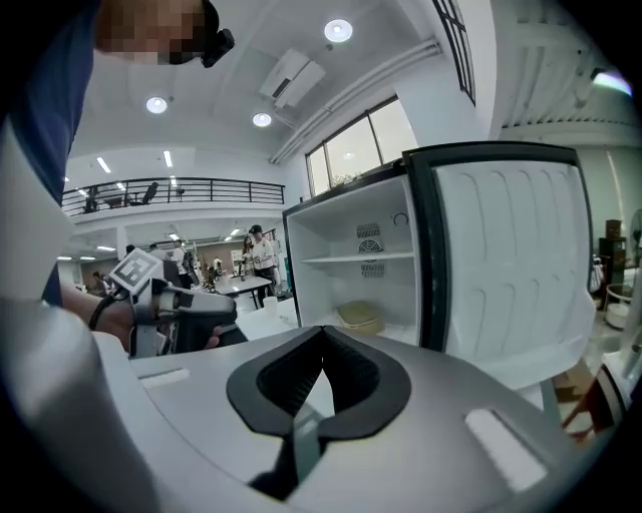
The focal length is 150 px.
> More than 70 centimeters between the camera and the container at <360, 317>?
no
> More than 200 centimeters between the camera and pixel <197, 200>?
yes
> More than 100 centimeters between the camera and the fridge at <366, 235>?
no
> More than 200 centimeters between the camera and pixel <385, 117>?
yes
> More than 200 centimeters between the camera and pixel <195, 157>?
yes
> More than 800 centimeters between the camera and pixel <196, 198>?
no
